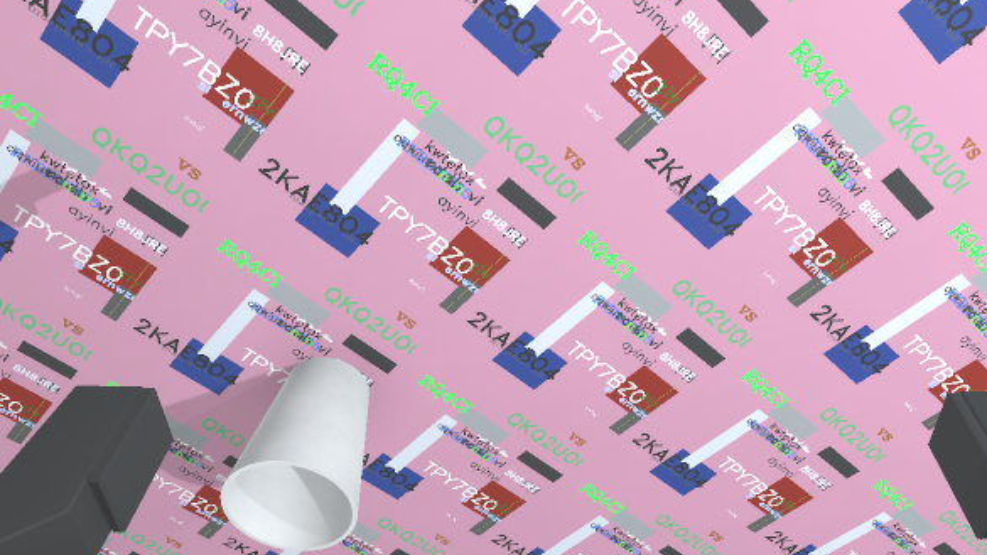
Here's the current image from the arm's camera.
Q: Along the gripper's pointing direction, would pixel [485, 152] lie beyond a 80cm advance?
A: no
Q: How much further along its pointing direction must the tool tip go to reach the level of the cup at [311, 439]? (Unit: centimeters)
A: around 27.5cm
Q: how far ahead along the gripper direction is pixel [576, 9]
(Unit: centimeters)
A: around 35.9cm
Q: How far does pixel [576, 9] sit to either side of the jaws? (Unit: centimeters)
A: 1.3cm right
Q: What is the Euclidean distance from the gripper fingertips to pixel [231, 70]? (Unit: centimeters)
A: around 40.6cm
Q: how far is the cup at [311, 439] off the gripper centerline, left or right? (Unit: centimeters)
A: 14.2cm left
Q: Looking at the image, how far left or right of the fingertips is pixel [485, 152]? (Unit: centimeters)
A: 3.7cm left
